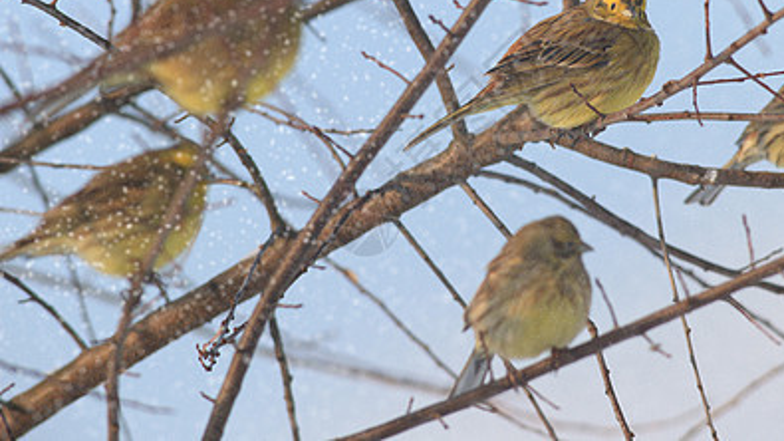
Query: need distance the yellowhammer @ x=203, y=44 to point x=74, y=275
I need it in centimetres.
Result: 26.4
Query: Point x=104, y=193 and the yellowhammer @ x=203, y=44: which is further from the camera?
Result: point x=104, y=193
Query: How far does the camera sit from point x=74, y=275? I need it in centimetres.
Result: 83.0
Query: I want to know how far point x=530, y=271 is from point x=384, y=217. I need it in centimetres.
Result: 11.9
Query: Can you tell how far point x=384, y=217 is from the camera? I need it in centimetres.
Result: 76.2
